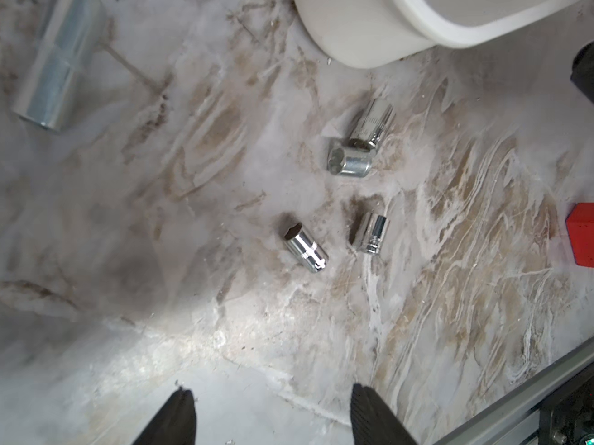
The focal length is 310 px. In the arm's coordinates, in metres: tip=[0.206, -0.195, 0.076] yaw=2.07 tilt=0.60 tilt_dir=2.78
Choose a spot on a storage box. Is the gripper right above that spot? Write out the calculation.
Storage box: at (363, 20)
Where the gripper would land: (214, 327)
Offset right in the picture ≈ 0.051 m
Offset up in the picture ≈ 0.126 m
Picture right, in the arm's axes = (cos(yaw), sin(yaw)) = (cos(2.07), sin(2.07)) = (-0.479, 0.878)
Picture up, in the arm's axes = (-sin(yaw), cos(yaw)) = (-0.878, -0.479)
Move = offset right × picture right + offset up × picture up = 0.051 × (-0.479, 0.878) + 0.126 × (-0.878, -0.479) = (-0.135, -0.016) m
New position = tip + move = (0.206, -0.195) + (-0.135, -0.016) = (0.071, -0.211) m
Length of the move = √((-0.135)² + (-0.016)²) = 0.136 m
Lined up (within 0.02 m)? 0.136 ≥ 0.02, so no
